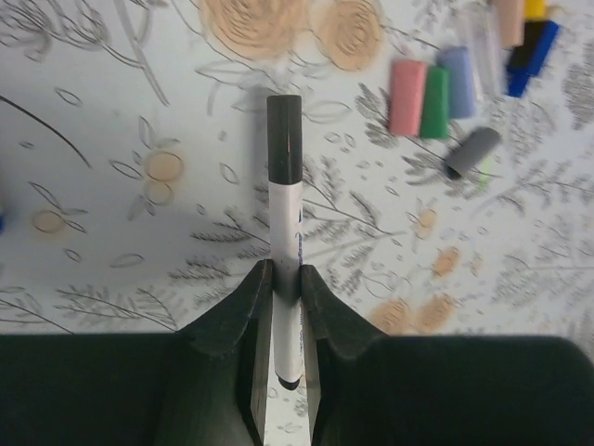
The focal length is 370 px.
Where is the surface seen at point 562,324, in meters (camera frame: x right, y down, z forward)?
(0.247, 0.089, 0.325)

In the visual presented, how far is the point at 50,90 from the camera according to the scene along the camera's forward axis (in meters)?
0.11

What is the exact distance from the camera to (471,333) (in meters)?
0.26

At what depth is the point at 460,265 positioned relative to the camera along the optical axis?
0.743ft

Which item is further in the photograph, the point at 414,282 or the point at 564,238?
the point at 564,238

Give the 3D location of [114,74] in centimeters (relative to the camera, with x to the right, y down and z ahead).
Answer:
(-5.5, -4.8, 11.3)

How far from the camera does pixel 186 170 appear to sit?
134mm

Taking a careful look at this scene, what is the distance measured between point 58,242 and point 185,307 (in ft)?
0.18

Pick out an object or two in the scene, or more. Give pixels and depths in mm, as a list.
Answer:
- white-barrelled pen [284,223]: 134 mm

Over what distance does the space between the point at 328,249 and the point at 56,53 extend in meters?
0.13

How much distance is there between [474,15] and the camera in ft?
0.53

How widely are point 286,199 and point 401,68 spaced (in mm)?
76

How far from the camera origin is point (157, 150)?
127 millimetres

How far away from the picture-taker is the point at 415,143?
0.572 ft

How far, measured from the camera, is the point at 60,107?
0.11 meters

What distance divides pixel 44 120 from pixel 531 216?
0.27 meters

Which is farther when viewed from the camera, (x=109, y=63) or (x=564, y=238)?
(x=564, y=238)
